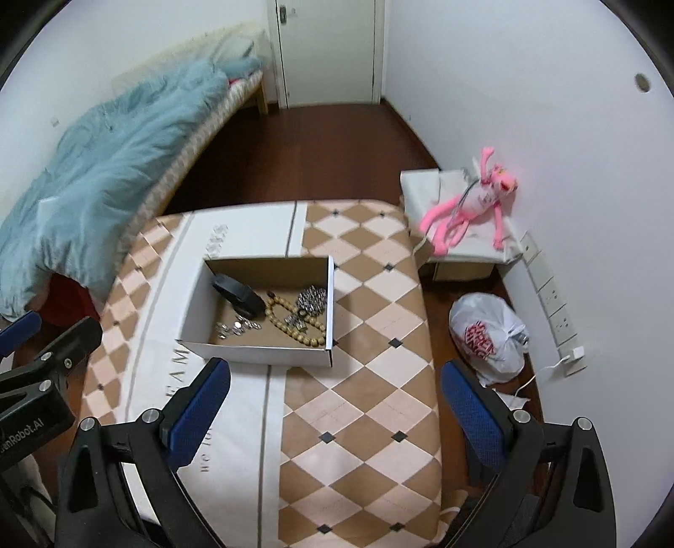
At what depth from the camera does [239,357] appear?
29.1 centimetres

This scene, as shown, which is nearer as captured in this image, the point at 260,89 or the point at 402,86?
the point at 402,86

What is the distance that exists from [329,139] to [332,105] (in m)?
0.79

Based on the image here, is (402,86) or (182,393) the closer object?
(182,393)

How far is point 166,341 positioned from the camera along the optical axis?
32.8 centimetres

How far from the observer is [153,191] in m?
0.56

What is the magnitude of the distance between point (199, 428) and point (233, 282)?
0.859 feet

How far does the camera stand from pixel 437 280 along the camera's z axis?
0.81 metres

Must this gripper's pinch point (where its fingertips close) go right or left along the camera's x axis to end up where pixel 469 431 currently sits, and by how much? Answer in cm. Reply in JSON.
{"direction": "right", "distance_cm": 5.1}

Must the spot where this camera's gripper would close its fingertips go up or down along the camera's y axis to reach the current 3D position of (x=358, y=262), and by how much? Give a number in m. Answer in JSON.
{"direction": "up", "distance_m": 0.074}

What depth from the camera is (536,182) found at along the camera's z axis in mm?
538

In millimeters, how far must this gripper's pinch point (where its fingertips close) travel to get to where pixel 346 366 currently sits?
193

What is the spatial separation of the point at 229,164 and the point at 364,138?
90.0cm

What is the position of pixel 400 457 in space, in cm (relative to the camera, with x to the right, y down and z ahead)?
(7.6, 19.6, 24.7)

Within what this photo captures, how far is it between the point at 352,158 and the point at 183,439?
1545mm

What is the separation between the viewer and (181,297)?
14.55 inches

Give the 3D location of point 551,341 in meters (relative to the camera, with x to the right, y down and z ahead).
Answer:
(0.623, 0.155, 0.544)

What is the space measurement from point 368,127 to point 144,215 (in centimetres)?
165.5

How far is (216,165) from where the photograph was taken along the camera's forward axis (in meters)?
1.41

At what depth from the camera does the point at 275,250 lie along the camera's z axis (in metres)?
0.41

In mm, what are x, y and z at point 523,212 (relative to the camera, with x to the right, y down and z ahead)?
(590, -233, 633)

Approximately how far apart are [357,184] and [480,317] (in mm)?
888

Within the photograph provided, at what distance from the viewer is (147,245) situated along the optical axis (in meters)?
0.44

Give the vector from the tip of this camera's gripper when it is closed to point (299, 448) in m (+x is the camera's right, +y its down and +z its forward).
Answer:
(-0.042, 0.149, 0.127)

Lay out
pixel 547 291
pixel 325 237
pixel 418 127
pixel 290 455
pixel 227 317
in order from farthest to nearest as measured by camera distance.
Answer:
pixel 418 127 → pixel 547 291 → pixel 325 237 → pixel 227 317 → pixel 290 455

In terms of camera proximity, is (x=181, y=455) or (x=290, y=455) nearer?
(x=181, y=455)

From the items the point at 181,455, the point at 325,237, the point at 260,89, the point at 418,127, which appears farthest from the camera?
the point at 260,89
